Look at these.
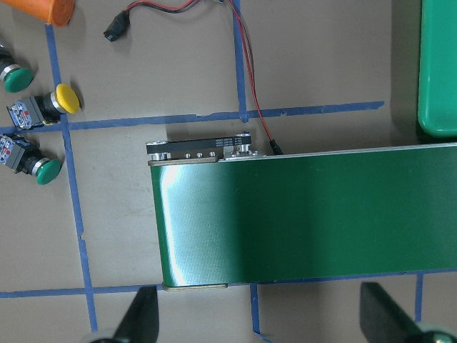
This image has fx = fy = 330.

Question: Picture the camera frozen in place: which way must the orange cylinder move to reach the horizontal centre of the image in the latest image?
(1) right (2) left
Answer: 1

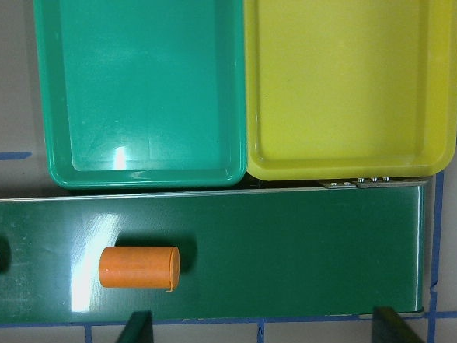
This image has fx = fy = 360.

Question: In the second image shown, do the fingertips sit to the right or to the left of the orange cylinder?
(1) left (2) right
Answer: 2

